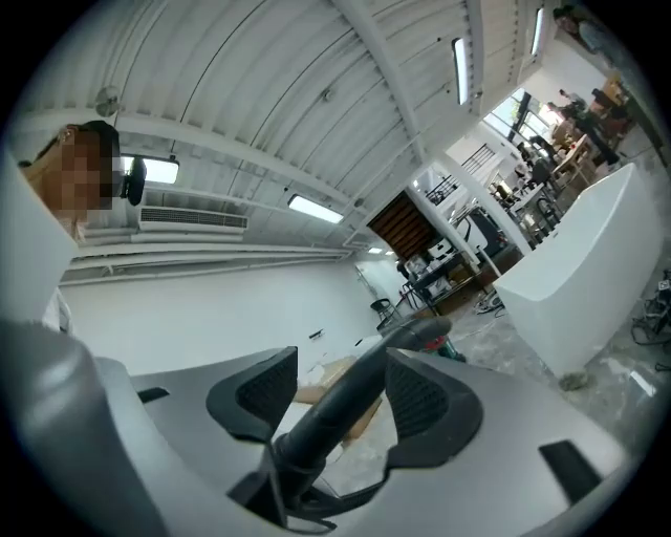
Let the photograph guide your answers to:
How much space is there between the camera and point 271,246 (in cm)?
239.8

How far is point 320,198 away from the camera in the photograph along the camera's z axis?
8.369ft

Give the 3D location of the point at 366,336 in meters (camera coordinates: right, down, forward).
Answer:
(0.641, 1.478, 3.426)

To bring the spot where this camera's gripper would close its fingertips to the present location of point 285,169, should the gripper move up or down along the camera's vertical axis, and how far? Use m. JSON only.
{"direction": "up", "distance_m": 1.228}

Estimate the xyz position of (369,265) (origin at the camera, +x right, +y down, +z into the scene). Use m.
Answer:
(1.245, -0.198, 6.212)

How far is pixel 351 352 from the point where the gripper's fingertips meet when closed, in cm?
287.5

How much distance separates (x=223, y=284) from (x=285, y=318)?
1067 mm

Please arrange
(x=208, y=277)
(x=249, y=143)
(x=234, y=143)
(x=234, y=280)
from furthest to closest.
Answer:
1. (x=234, y=280)
2. (x=208, y=277)
3. (x=249, y=143)
4. (x=234, y=143)

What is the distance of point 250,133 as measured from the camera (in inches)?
45.14

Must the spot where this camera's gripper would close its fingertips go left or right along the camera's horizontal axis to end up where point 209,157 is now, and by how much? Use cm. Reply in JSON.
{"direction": "left", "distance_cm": 124.4}

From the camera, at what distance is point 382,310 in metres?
4.053

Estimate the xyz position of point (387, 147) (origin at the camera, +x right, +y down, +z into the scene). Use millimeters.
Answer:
(824, -2070, 2208)

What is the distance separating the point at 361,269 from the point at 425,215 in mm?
2646

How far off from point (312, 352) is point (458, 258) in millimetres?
2785

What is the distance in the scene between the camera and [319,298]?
321.8cm

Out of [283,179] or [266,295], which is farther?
[266,295]

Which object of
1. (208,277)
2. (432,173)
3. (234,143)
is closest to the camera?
(234,143)

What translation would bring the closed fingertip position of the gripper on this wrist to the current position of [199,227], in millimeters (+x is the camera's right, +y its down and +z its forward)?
(-1541, -544, 1310)

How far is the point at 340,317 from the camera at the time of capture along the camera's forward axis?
10.780ft

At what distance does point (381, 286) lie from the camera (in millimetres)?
5620

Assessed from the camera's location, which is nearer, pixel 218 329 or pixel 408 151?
pixel 218 329

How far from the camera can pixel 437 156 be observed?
8.461ft

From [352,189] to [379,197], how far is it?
33.35 inches

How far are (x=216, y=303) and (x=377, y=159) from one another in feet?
10.982

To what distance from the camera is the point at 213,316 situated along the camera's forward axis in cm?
167.1

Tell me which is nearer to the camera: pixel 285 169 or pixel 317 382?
pixel 317 382

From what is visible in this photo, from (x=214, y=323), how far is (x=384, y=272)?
6429 millimetres
